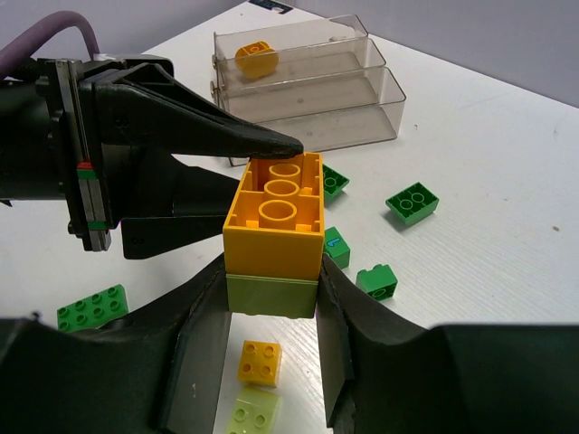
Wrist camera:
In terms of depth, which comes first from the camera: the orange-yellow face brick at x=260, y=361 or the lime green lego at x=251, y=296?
Pretty sure it's the lime green lego.
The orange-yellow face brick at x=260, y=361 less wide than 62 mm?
yes
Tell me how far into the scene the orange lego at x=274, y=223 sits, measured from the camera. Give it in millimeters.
118 mm from the camera.
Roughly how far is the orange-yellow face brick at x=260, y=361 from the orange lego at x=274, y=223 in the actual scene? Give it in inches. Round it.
Straight line: 8 in.
